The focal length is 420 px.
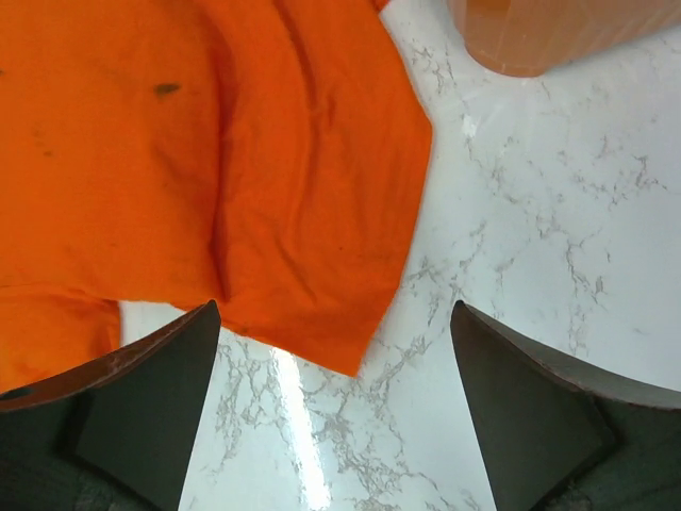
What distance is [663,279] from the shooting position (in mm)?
291

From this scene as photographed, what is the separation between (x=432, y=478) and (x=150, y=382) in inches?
10.86

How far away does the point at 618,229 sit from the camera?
30.0cm

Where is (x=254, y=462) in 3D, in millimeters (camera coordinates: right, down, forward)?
(-68, 168, 337)

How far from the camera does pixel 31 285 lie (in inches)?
15.04

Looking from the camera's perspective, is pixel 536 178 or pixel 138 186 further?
pixel 138 186

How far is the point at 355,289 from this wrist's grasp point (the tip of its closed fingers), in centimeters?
18.6

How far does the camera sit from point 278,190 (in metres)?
0.358

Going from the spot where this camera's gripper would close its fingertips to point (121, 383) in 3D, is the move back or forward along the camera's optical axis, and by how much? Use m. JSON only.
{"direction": "back", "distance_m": 0.065}

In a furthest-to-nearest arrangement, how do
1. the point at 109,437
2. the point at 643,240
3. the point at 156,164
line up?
the point at 156,164 → the point at 643,240 → the point at 109,437

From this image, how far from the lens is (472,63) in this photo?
338mm

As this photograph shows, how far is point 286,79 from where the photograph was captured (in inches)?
14.48

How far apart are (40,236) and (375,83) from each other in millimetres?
328

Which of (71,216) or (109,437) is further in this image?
(71,216)

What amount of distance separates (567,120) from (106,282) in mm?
400

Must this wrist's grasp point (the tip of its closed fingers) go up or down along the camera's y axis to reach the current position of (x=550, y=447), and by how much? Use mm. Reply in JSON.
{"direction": "down", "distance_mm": 17}

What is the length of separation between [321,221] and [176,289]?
0.133 m

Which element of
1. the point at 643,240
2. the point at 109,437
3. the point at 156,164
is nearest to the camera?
the point at 109,437

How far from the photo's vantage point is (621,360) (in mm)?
290

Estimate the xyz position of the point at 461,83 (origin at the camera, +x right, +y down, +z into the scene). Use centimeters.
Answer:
(10.0, -14.1, 33.8)

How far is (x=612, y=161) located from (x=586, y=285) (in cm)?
9.5

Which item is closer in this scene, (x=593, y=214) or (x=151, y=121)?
(x=593, y=214)

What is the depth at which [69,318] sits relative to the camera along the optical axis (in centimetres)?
37.7

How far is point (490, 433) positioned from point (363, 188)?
0.831 ft

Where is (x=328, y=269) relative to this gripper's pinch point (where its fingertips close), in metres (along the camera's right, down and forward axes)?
(-0.007, -0.010, 0.192)

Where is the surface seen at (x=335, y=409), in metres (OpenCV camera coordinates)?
(-0.002, 0.121, 0.328)

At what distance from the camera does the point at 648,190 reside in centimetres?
30.0
